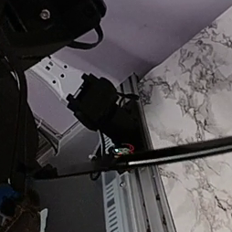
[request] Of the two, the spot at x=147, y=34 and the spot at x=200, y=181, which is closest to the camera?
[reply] the spot at x=200, y=181
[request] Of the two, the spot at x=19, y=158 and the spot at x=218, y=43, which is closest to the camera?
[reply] the spot at x=19, y=158
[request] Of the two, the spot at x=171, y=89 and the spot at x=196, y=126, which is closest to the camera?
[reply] the spot at x=196, y=126
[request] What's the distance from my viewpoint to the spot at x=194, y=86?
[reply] about 58.2 cm
